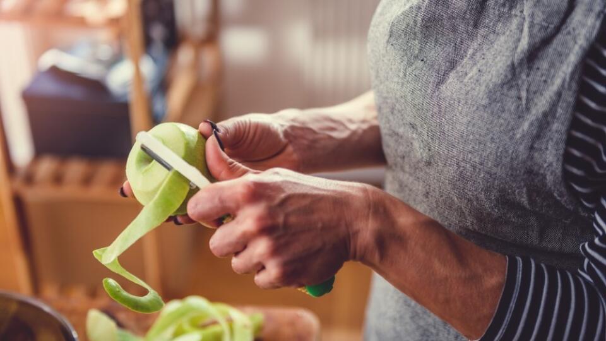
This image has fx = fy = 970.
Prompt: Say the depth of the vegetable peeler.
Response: About 71.5 centimetres.

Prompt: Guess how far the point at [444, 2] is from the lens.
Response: About 79.0 centimetres.

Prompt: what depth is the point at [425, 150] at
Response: About 81.9 centimetres.

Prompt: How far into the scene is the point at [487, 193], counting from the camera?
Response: About 78.6 centimetres.

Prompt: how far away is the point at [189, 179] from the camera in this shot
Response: About 72.0 centimetres.

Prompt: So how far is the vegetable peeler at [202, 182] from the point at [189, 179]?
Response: About 1.2 centimetres.

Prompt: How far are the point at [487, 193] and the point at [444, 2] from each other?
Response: About 16.0 centimetres.

